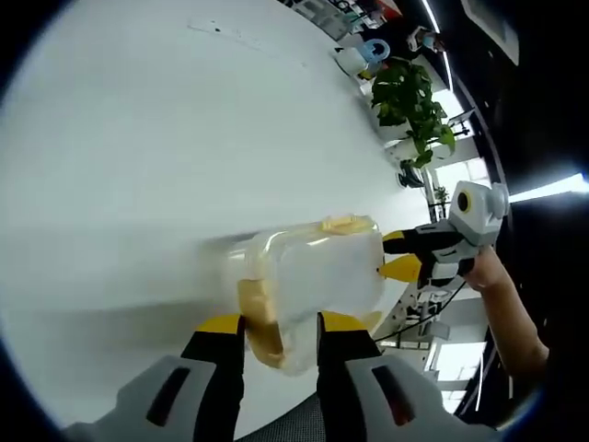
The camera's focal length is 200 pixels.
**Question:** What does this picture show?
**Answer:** A clear plastic container with yellowish clips sits on a white table between a gripper at the bottom and another gripper with a person's arm behind it on the right, with a leafy green plant in the background.

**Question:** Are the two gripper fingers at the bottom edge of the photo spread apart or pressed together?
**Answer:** Spread apart

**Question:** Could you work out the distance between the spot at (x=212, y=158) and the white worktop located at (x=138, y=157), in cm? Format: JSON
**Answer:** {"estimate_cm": 7}

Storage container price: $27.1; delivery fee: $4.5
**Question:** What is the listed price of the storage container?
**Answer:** $27.1

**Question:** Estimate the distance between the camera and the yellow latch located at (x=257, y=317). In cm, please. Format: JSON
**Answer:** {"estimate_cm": 10}

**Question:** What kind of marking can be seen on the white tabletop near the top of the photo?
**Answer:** A thin, dark, faint line

